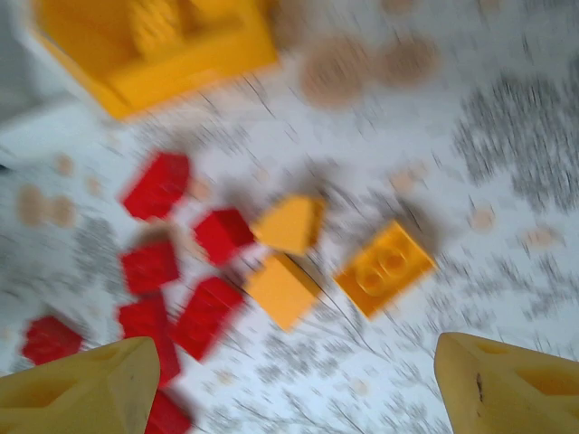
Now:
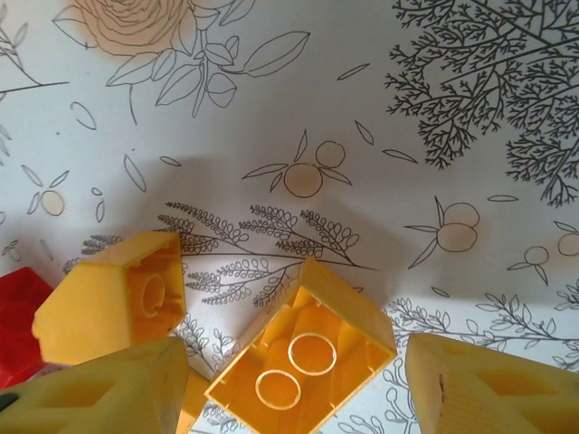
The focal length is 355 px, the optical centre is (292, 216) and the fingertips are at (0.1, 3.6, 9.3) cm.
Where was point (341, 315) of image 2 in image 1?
[414, 243]
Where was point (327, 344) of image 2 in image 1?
[404, 261]
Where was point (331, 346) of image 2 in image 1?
[406, 262]
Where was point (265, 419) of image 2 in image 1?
[358, 298]
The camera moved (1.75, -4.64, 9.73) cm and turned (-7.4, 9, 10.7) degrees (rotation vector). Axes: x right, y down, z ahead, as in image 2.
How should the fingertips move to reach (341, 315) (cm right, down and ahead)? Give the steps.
Match in image 1: (414, 243)
Lens distortion: small
Corrected for the turn = (414, 243) rotated by (7.4, -9, -10.7) degrees = (353, 180)
Parallax in y = 180 - 315 = -135 px
Pixels from centre = 180 - 216 = -36 px
Depth = (focal length · move down - pixels from centre · move ahead) / parallax = (355 · (-4.64) - (-36) · 9.73) / (-135) = (-1647.2 - (-350.28)) / (-135) = -1296.92 / (-135) = 9.6 cm
Right of the camera = (x - centre x) · depth / focal length = (341 - 292) · 9.6 / 355 = 1.3 cm
Down from the camera = (y - centre y) · depth / focal length = (315 - 216) · 9.6 / 355 = 2.7 cm
Offset = (right, down, depth) - fingertips = (1.3, 2.7, 9.6) - (0.1, 3.6, 9.3) = (1.2, -0.9, 0.3) cm
Between the fingers? maybe
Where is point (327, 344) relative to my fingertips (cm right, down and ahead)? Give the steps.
Match in image 1: (404, 261)
Lens distortion: small
Corrected for the turn = (404, 261) rotated by (7.4, -9, -10.7) degrees = (347, 199)
Parallax in y = 199 - 344 = -145 px
Pixels from centre = 199 - 216 = -17 px
Depth = (focal length · move down - pixels from centre · move ahead) / parallax = (355 · (-4.64) - (-17) · 9.73) / (-145) = (-1647.2 - (-165.41)) / (-145) = -1481.79 / (-145) = 10.2 cm
Right of the camera = (x - centre x) · depth / focal length = (327 - 292) · 10.2 / 355 = 1.0 cm
Down from the camera = (y - centre y) · depth / focal length = (344 - 216) · 10.2 / 355 = 3.7 cm
Offset = (right, down, depth) - fingertips = (1.0, 3.7, 10.2) - (0.1, 3.6, 9.3) = (0.9, 0.1, 0.9) cm
Between the fingers? maybe
